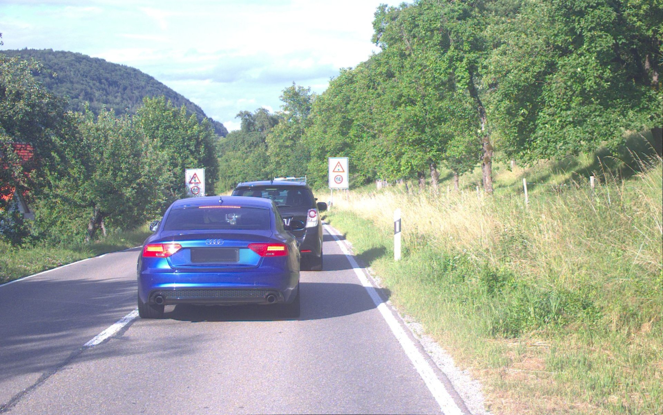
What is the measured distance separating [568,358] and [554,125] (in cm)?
2237

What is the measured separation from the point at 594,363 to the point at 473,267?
7141mm

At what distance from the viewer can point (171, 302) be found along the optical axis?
41.3 ft

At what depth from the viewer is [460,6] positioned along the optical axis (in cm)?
3604

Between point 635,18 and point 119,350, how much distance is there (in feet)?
69.6

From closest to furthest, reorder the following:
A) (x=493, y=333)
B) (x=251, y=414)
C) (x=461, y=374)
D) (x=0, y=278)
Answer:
(x=251, y=414) → (x=461, y=374) → (x=493, y=333) → (x=0, y=278)

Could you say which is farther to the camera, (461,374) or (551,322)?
(551,322)

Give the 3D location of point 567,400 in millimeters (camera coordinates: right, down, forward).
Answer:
(1656, 1356, 8215)

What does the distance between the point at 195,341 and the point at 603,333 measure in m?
4.04

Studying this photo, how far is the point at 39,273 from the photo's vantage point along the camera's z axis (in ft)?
72.3

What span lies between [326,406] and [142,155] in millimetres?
46191

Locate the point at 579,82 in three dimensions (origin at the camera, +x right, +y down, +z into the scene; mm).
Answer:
(6315, -3024, 29837)

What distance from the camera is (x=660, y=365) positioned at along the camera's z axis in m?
9.75

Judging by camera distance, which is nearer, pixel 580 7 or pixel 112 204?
pixel 580 7

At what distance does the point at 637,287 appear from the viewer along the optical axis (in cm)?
1266

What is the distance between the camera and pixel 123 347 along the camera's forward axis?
36.5 feet

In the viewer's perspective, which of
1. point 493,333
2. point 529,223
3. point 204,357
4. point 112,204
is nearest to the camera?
point 204,357

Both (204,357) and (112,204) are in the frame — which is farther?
(112,204)

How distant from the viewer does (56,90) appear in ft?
105

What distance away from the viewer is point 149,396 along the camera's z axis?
339 inches

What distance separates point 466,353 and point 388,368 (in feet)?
3.57

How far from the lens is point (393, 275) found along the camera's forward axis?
63.5ft

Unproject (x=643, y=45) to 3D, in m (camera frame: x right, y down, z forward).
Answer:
(7.92, -3.94, 29.87)
